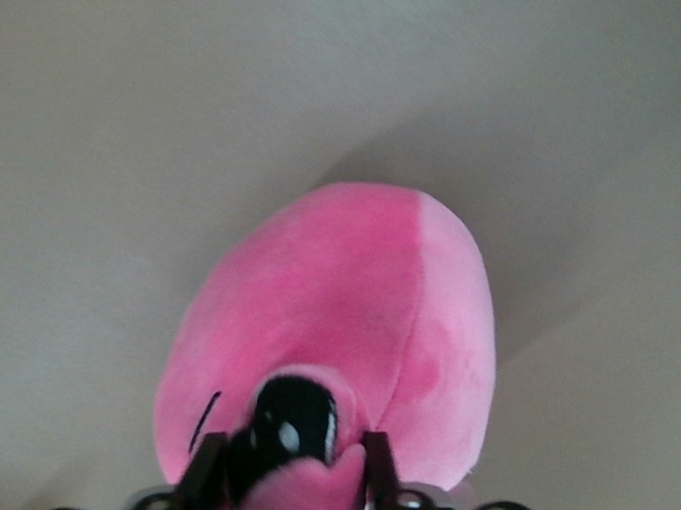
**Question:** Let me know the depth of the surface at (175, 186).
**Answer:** approx. 11.7 inches

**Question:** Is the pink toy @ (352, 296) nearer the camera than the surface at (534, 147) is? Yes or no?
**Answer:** yes

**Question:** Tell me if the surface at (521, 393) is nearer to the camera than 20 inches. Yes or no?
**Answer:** yes

